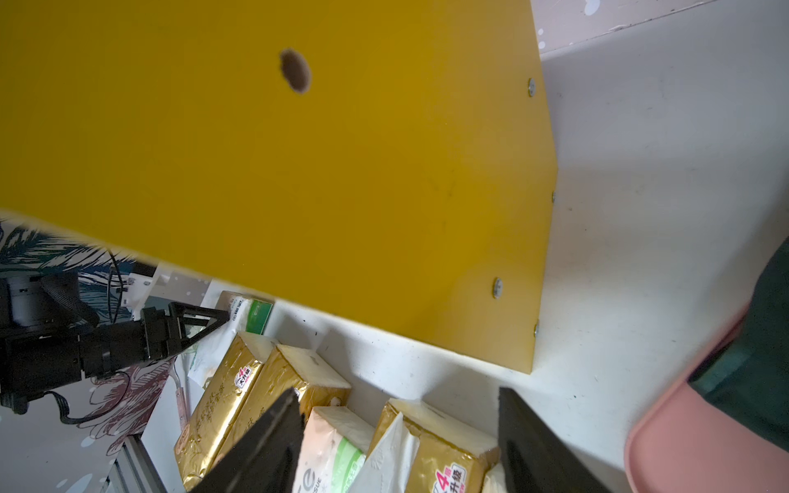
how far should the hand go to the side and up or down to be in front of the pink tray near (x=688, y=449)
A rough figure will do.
19 centimetres to the right, 10 centimetres down
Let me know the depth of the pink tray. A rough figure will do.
18 centimetres
